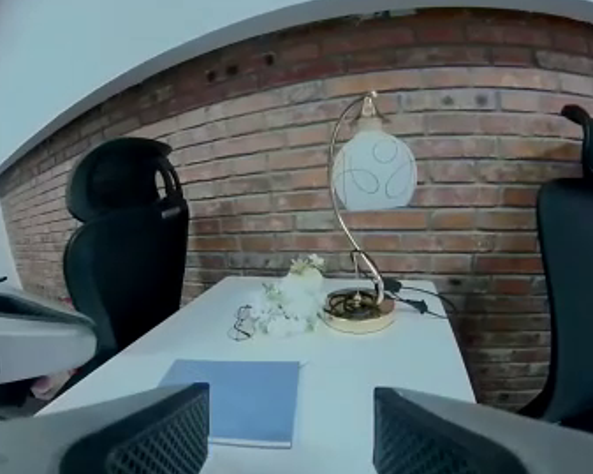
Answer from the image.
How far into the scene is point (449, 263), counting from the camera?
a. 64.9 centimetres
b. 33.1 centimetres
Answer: a
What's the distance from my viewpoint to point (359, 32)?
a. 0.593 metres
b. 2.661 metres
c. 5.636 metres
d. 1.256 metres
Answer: a
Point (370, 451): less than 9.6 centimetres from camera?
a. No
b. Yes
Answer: a
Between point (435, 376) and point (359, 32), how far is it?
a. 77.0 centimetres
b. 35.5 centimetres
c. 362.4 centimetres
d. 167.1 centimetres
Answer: a
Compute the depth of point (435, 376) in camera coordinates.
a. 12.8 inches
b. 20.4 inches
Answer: a
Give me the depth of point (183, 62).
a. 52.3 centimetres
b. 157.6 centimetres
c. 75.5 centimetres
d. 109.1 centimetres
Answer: c
